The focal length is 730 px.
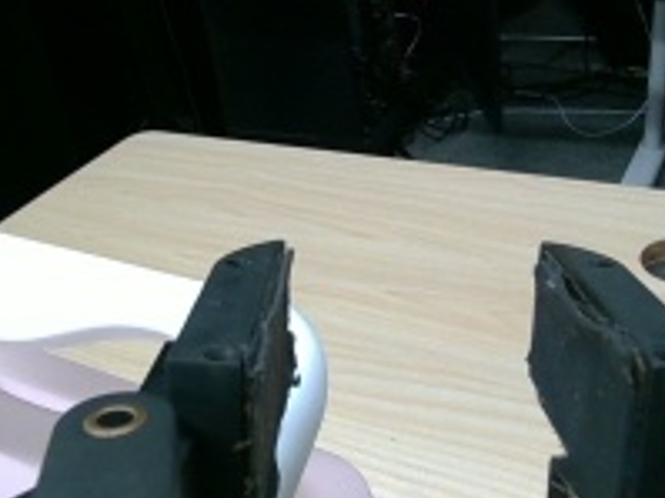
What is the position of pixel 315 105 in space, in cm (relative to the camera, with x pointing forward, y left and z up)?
(171.2, 3.8, 33.7)

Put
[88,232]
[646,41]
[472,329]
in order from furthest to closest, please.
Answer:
[646,41] → [88,232] → [472,329]

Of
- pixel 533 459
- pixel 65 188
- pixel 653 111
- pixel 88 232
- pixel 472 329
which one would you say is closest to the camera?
pixel 533 459

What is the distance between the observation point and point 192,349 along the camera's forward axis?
0.075 meters

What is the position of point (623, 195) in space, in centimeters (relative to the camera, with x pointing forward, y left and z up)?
(53.0, -21.5, 3.9)

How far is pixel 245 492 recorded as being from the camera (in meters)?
0.076

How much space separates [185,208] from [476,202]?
0.243 m

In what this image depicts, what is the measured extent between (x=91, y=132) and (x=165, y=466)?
4.929ft

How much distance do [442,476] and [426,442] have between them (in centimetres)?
2.3

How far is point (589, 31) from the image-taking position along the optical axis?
205.5 cm

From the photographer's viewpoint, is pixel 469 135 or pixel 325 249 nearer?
pixel 325 249

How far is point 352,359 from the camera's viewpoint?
435mm

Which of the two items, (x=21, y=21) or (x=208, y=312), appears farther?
(x=21, y=21)

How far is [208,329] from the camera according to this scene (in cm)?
7.9

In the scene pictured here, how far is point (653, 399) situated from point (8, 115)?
1.394 meters

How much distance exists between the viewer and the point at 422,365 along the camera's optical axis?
42.0 cm

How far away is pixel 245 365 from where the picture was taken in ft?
0.241

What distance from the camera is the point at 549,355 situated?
0.315ft

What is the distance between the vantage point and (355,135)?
1.743 meters

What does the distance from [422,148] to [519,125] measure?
11.03 inches

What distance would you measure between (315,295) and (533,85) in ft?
6.052

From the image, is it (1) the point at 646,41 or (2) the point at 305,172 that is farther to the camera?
(1) the point at 646,41

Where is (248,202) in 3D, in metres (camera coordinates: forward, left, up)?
(0.608, 0.069, 0.039)
